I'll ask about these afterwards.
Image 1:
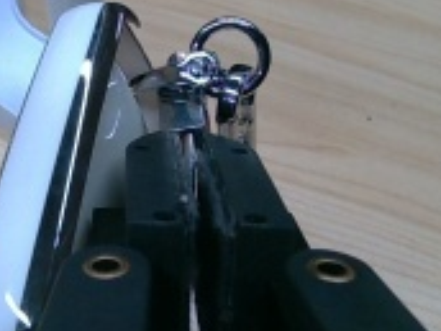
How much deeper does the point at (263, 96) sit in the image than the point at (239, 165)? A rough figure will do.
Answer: 154 mm
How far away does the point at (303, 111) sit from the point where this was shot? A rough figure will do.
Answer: 248 mm
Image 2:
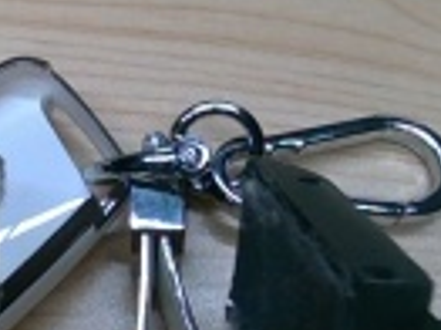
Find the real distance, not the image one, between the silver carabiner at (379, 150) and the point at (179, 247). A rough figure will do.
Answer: 47 mm
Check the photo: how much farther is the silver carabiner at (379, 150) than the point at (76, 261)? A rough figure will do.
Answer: 30 mm
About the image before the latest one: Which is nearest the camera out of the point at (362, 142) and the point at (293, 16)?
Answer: the point at (362, 142)
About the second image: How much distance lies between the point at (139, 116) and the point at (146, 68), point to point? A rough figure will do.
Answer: 12 mm
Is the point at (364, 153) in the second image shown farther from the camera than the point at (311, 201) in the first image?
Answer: nope
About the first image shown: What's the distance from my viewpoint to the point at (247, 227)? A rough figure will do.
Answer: 78 mm
